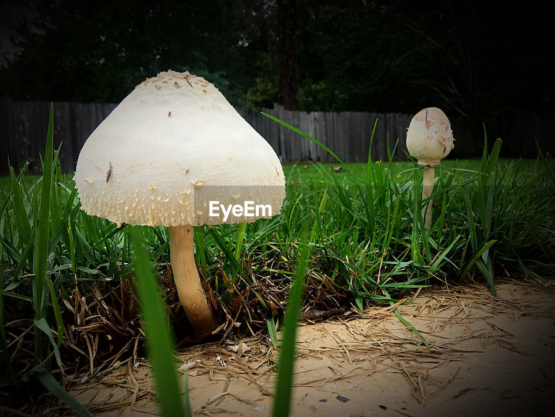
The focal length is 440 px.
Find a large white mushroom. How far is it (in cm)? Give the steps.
Location: (178, 172)
Opposite edges: (134, 90), (214, 328)
Apparent span = √((214 - 134)² + (328 - 90)²) = 251 px
Actual span ≈ 12.7 cm
Depth = focal length · actual span / apparent span = 440 · 12.7 / 251 = 22.3 cm
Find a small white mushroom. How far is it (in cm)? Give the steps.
Location: (429, 148)
Opposite edges: (426, 228), (430, 107)
Apparent span = √((430 - 426)² + (228 - 107)²) = 121 px
Actual span ≈ 9.9 cm
Depth = focal length · actual span / apparent span = 440 · 9.9 / 121 = 36.0 cm
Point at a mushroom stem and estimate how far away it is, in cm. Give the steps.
Location: (190, 280)
Opposite edges: (175, 226), (203, 333)
Apparent span = √((203 - 175)² + (333 - 226)²) = 111 px
Actual span ≈ 6.7 cm
Depth = focal length · actual span / apparent span = 440 · 6.7 / 111 = 26.6 cm
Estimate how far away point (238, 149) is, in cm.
22.8
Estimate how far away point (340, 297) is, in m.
0.319
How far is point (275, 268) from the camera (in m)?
0.337
